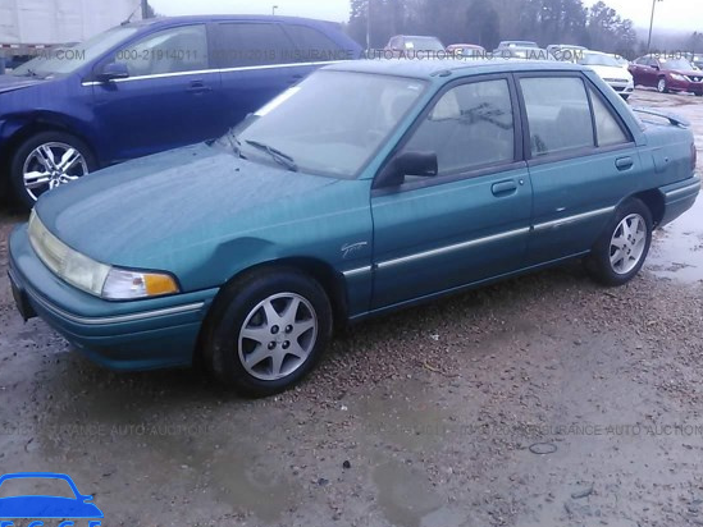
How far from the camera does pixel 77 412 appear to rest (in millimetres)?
3337

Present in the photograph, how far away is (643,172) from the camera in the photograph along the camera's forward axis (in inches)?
192

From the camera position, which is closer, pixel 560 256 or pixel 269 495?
pixel 269 495

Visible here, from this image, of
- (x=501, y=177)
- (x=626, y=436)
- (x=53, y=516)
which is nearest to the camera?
(x=53, y=516)

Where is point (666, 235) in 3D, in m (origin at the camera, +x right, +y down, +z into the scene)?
(2.92, -0.25, 6.54)

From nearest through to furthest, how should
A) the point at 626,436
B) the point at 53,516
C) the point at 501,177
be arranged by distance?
the point at 53,516, the point at 626,436, the point at 501,177

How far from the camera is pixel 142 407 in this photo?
339 centimetres

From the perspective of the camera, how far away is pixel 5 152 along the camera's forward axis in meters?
6.03

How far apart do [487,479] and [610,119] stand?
9.49ft

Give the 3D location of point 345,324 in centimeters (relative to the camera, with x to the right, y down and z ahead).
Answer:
(-3, 32, 372)

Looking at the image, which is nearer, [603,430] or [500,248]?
[603,430]

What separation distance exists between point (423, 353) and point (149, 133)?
390 centimetres

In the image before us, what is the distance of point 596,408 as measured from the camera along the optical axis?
353cm

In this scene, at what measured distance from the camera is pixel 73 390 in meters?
3.52

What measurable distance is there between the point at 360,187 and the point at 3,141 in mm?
3825

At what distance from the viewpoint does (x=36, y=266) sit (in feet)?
11.3

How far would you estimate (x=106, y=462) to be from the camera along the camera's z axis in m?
2.99

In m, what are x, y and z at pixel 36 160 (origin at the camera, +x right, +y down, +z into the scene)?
(-2.72, -0.89, 6.15)

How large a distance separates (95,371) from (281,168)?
144 centimetres

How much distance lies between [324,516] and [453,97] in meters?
2.38

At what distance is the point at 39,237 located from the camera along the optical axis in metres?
3.58

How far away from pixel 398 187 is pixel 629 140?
211cm

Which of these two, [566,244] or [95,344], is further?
[566,244]
